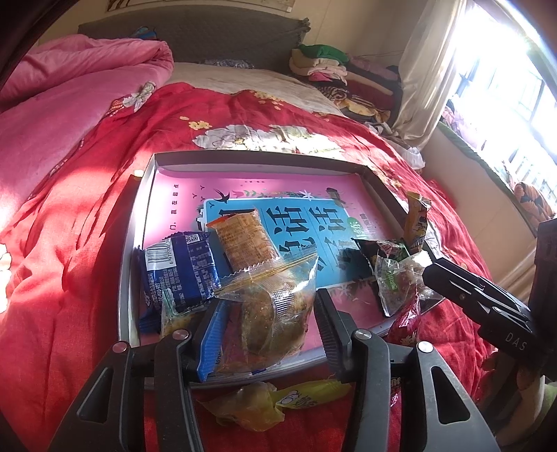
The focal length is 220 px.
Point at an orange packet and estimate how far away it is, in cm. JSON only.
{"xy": [243, 240], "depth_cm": 16.4}
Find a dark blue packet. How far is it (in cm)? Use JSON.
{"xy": [181, 267], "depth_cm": 13.6}
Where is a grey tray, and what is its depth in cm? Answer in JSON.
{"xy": [146, 195], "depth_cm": 18.1}
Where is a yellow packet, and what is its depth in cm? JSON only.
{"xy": [278, 400], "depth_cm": 8.4}
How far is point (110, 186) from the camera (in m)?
0.189
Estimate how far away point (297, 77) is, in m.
1.387
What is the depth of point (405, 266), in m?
0.157
